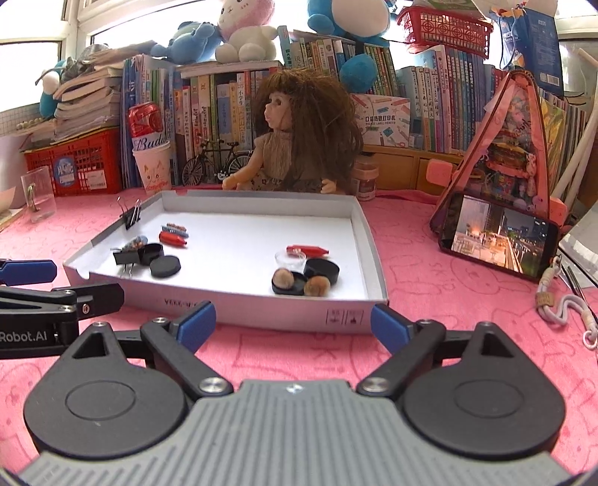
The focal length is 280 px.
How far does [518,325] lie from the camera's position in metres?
0.193

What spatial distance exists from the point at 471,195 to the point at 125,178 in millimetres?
668

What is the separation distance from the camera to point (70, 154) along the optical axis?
49.4cm

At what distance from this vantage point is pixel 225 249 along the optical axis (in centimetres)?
31.1

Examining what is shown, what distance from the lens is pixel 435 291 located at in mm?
250

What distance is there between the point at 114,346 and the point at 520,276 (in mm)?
387

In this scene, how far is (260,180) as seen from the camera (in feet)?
1.545

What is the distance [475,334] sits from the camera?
0.073m

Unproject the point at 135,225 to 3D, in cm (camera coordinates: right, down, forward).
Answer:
(-22.1, -1.6, 34.0)

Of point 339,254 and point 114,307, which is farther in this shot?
point 339,254

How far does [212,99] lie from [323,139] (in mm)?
285

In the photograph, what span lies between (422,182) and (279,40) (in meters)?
0.408

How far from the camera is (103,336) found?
0.068 metres

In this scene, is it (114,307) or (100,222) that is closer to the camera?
(114,307)

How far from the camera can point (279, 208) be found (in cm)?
40.0

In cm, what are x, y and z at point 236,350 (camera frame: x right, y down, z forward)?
(-4.3, 8.2, 18.8)

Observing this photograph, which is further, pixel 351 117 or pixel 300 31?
pixel 300 31

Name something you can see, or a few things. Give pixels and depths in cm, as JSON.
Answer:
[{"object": "box", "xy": [368, 239], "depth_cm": 27.9}, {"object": "can", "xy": [147, 125], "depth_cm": 42.9}]
